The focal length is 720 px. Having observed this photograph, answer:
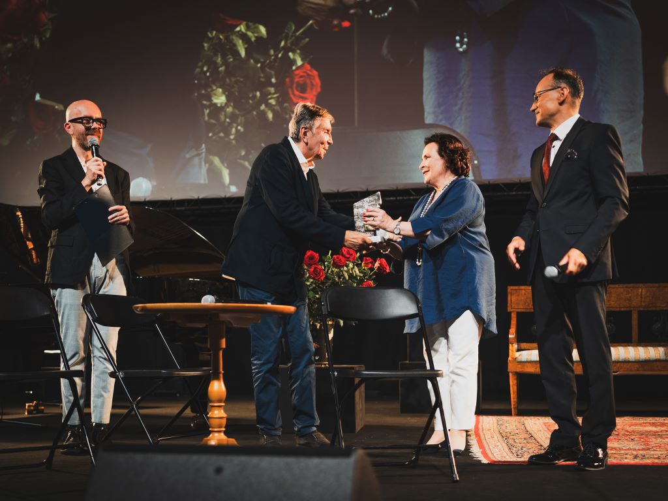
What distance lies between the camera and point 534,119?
5801 mm

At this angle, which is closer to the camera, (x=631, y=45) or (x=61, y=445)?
(x=61, y=445)

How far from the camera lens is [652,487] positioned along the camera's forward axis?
2479 millimetres

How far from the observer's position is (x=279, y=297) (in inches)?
119

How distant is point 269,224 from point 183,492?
6.56 ft

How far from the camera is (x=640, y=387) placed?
631cm

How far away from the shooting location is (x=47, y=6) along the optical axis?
22.5 ft

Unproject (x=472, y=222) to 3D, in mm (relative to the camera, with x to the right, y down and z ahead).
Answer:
(628, -128, 3270)

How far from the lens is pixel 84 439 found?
10.7 ft

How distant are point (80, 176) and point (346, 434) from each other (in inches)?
78.9

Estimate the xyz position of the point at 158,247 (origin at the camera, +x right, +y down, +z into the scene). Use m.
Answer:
(-1.21, -0.02, 4.98)

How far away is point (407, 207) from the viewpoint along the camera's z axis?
644 centimetres

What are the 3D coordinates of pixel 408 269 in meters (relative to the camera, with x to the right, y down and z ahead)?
(0.35, 0.09, 3.39)

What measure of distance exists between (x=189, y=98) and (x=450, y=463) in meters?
4.89

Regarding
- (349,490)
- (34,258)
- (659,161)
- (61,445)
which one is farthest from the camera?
(659,161)

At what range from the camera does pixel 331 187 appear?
20.6 ft

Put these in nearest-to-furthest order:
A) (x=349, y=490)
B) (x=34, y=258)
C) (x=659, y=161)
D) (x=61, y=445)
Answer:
1. (x=349, y=490)
2. (x=61, y=445)
3. (x=34, y=258)
4. (x=659, y=161)

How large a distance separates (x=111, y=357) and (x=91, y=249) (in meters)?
0.58

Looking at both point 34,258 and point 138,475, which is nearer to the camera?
point 138,475

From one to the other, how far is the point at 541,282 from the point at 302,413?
1136 mm

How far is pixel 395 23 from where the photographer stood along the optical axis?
6.21 meters

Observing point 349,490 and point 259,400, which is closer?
point 349,490

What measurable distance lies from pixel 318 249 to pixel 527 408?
2514 mm
